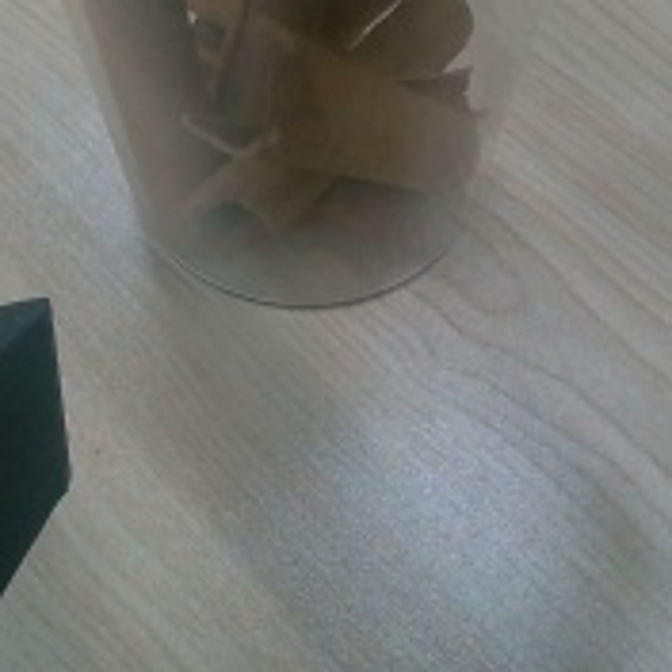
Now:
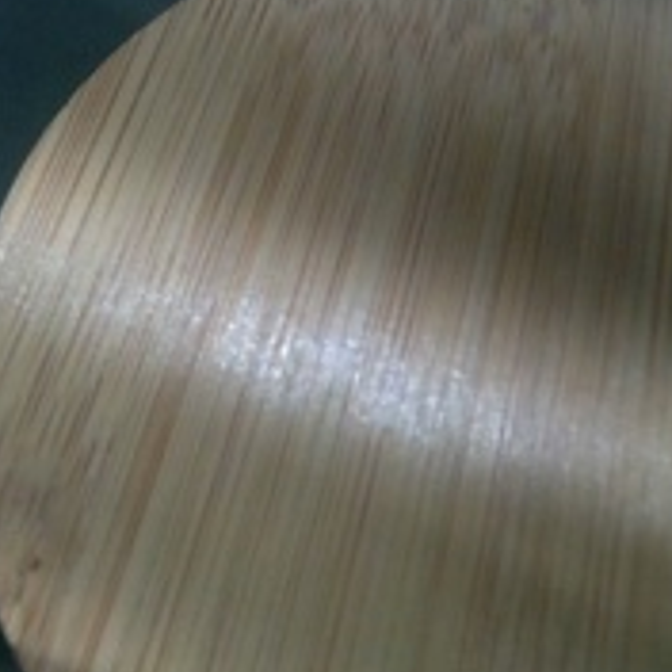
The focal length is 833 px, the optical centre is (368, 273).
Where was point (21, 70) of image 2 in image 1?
out of view
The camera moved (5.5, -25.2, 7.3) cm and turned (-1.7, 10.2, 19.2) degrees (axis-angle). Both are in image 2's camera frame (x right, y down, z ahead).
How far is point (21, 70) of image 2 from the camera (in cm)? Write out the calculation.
In image 1: out of view, so can't triangulate
Depth by eye ≈ 19.8 cm
